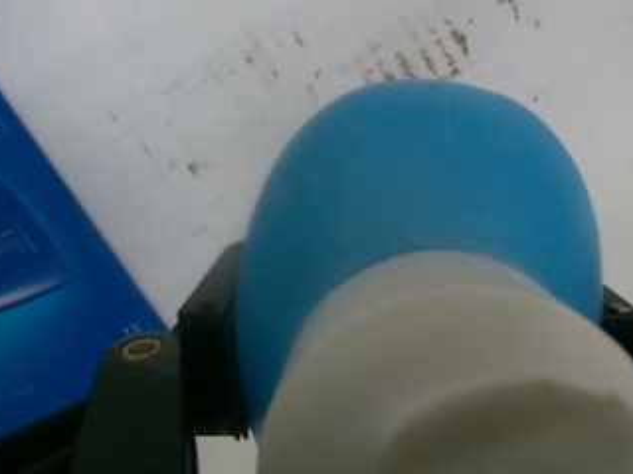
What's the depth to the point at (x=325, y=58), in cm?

Measured from the camera, the point at (x=325, y=58) is 25.7 cm away.

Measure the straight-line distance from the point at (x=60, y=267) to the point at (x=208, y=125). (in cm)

Straight-line distance, the point at (x=60, y=267) to the point at (x=208, y=125): 11.9 cm.

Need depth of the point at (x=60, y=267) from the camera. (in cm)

The depth of the point at (x=60, y=267) is 25.0 cm.

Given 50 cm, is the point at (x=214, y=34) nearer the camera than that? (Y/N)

Y

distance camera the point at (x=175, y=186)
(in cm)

The point at (x=175, y=186) is at a depth of 28.5 cm.

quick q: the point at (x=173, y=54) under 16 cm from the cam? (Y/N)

N

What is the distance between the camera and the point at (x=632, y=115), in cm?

Along the camera's viewing axis, the point at (x=632, y=115) is 24.4 cm out.

